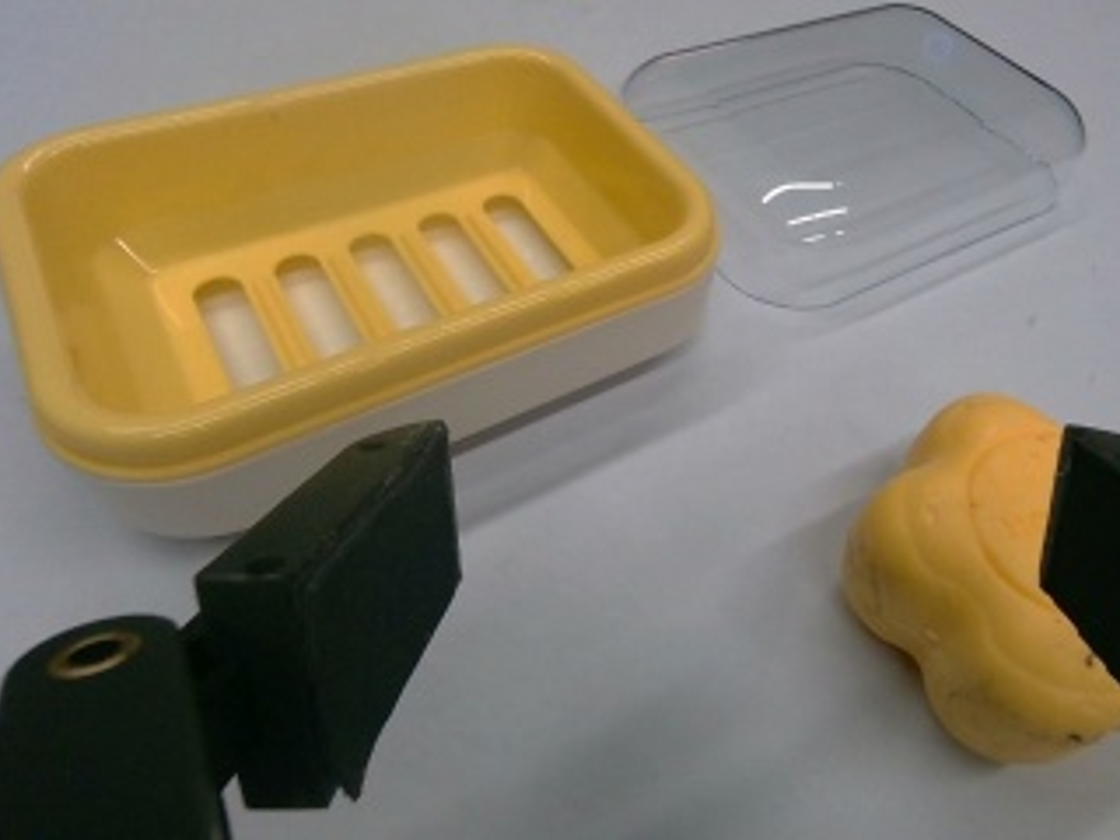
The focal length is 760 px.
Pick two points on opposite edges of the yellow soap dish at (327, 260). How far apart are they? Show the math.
True span ~ 12.6 cm
Edge pixels: (21, 362), (705, 199)
Apparent span = sqrt((705 - 21)**2 + (362 - 199)**2) = 703 px
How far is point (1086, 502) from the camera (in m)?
0.083
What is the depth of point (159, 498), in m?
0.122
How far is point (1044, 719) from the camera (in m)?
0.112
